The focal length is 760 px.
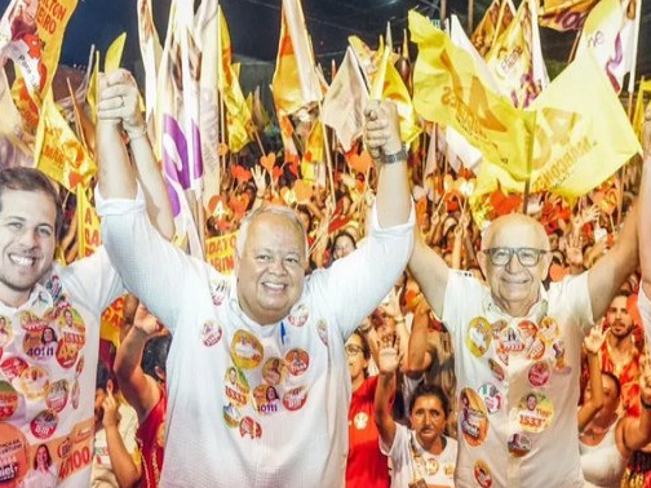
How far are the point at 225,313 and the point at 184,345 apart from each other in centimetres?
17

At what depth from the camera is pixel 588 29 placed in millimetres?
6535

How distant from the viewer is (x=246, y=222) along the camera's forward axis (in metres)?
2.65

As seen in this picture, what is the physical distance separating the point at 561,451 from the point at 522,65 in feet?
16.4

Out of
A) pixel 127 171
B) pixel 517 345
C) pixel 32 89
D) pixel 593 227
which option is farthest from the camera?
pixel 593 227

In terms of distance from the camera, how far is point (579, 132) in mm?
3391

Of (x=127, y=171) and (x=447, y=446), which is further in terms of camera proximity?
(x=447, y=446)

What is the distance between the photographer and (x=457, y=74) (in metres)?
3.57

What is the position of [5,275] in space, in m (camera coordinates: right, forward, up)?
(-1.02, 2.53, -0.10)

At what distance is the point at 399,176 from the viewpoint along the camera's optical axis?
8.47 ft

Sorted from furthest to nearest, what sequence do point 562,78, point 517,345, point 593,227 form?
point 593,227 → point 562,78 → point 517,345

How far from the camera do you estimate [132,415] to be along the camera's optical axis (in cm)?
351

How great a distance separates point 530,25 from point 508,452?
5169 millimetres

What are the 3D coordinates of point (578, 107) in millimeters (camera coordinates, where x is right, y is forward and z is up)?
(1150, 3386, 620)

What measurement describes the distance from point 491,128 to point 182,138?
5.54 ft

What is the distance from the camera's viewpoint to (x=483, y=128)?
3611 millimetres

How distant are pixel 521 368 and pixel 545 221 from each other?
14.5 feet

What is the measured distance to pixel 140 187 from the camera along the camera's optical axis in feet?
8.03

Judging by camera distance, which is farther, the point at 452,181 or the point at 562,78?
the point at 452,181

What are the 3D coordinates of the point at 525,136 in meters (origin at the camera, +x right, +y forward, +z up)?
(0.94, 3.52, 0.51)

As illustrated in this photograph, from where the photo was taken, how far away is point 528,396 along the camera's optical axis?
9.45 feet

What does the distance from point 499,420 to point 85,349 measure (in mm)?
1527

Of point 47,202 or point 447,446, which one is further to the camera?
point 447,446
